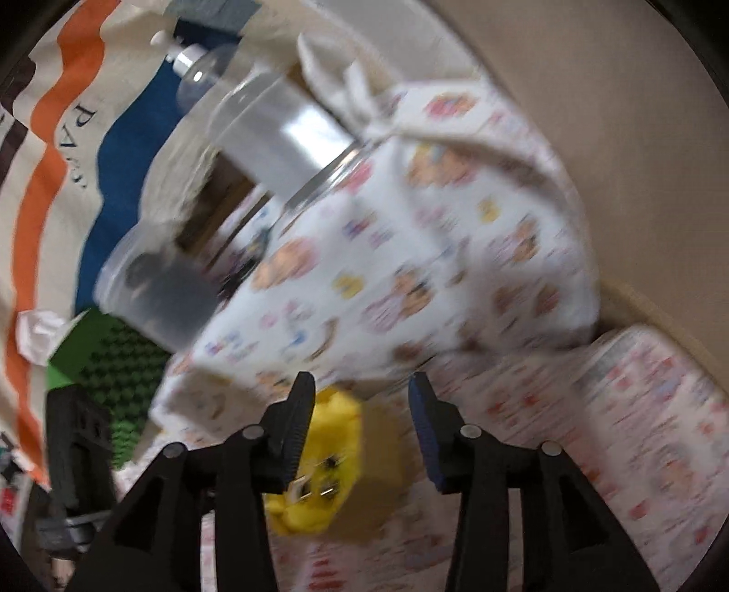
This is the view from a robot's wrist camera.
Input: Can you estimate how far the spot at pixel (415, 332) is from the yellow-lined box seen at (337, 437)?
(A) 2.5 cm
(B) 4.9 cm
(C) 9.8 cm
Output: C
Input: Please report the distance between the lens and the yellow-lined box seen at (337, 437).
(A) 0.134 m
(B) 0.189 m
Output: B
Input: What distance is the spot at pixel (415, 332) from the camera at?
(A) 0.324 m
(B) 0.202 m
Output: B
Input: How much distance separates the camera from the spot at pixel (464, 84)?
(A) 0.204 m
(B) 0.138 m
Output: B
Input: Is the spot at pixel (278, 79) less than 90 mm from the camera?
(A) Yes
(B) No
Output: B
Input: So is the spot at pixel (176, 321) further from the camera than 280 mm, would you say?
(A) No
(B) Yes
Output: A
